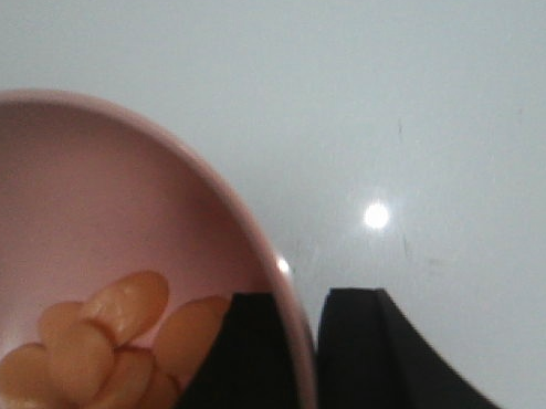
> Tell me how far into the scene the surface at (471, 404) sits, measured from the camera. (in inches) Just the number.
3.0
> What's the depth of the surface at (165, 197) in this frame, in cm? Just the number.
14.7
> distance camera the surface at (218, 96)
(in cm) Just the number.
45.2
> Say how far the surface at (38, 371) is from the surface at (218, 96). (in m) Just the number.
0.330
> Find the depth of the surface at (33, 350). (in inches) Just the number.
6.1
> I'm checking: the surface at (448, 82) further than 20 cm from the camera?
yes
